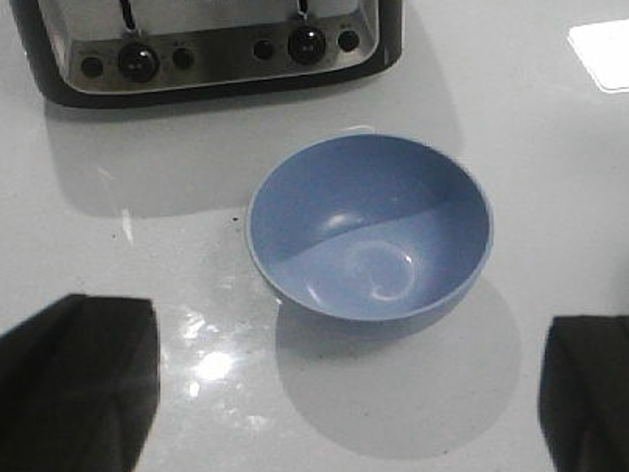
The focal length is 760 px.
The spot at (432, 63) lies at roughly five hundred eighty-three millimetres from the camera.
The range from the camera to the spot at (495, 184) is four hundred ninety-eight millimetres.
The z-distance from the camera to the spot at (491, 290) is four hundred forty-five millimetres.
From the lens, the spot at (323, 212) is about four hundred sixty-five millimetres away.
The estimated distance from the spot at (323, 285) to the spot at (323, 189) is fifty-nine millimetres.
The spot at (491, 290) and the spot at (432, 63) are two hundred sixteen millimetres apart.
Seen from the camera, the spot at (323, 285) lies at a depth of four hundred forty-six millimetres.
